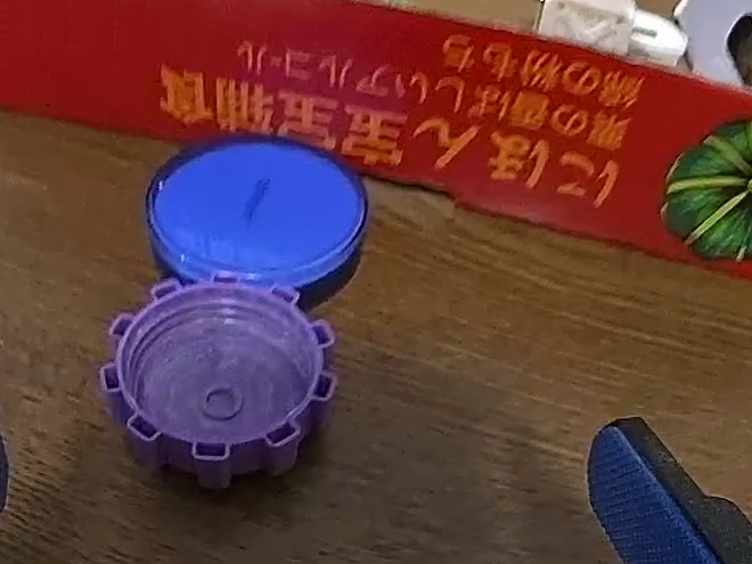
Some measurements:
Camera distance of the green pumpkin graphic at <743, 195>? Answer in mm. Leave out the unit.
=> 188
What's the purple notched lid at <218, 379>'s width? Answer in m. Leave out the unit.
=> 0.050
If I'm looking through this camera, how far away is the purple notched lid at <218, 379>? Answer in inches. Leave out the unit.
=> 6.3
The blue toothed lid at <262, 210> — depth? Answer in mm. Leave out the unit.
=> 204
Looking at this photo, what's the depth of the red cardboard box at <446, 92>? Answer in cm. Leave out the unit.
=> 20.1
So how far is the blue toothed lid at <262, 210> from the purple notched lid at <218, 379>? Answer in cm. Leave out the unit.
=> 6.0
